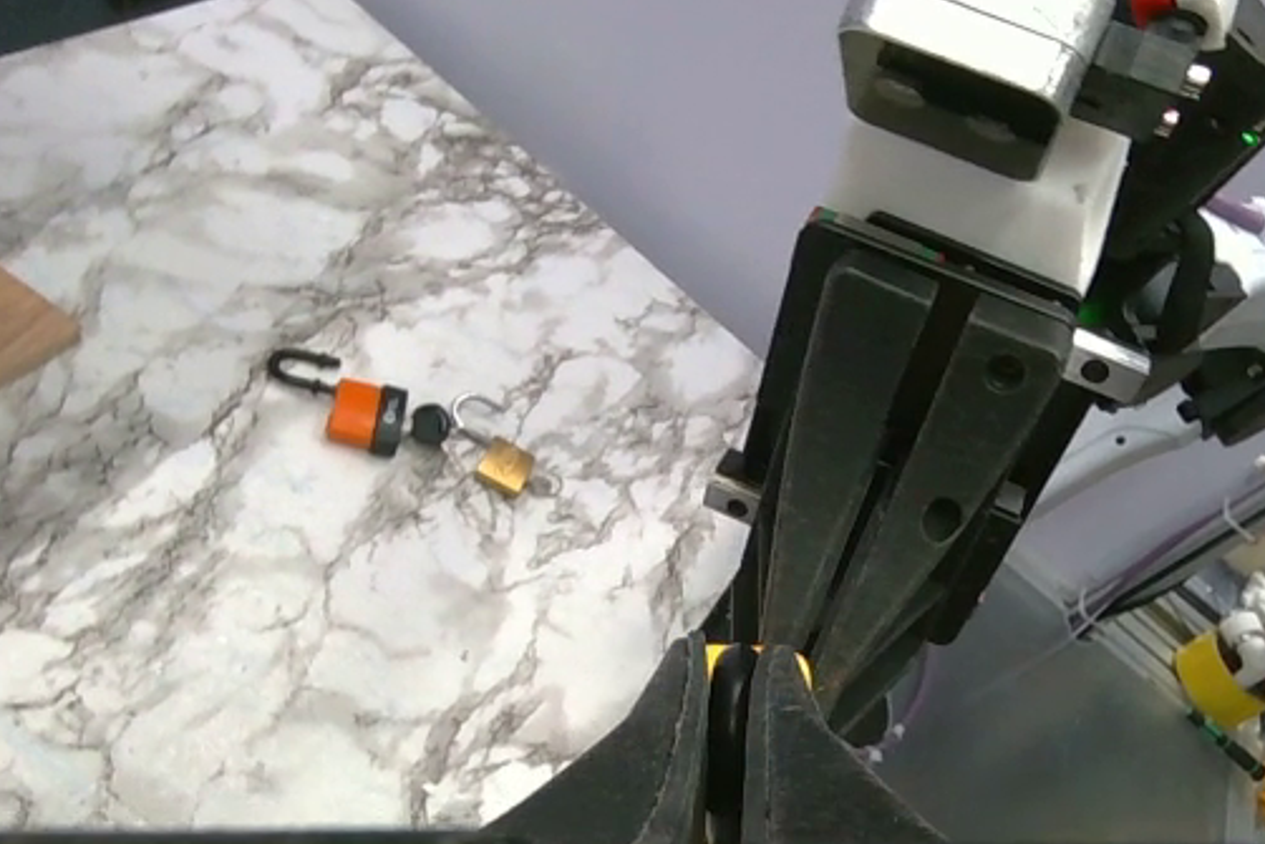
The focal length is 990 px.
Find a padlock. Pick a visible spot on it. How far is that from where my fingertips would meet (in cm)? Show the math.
Where the fingertips would meet: pixel (738, 666), depth ≈ 14.9 cm
Padlock: pixel (366, 414), depth ≈ 61.0 cm
Forward = object depth − fingertip depth = 61.0 − 14.9 = 46.1 cm
Right of the fingertips ≈ -25.0 cm
Down from the fingertips ≈ -9.7 cm
Straight-line distance = √(forward² + right² + down²) = √(46.1² + (-25.0)² + (-9.7)²) = 53.3 cm
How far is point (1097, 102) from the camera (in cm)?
17.7
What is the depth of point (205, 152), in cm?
66.7
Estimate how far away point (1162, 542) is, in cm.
87.4
